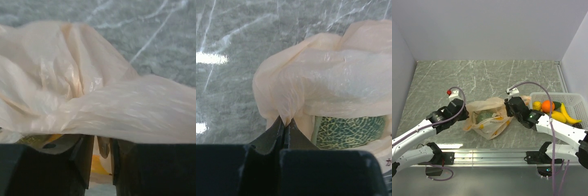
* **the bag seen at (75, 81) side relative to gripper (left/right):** Left
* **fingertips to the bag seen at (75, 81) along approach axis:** 40 millimetres
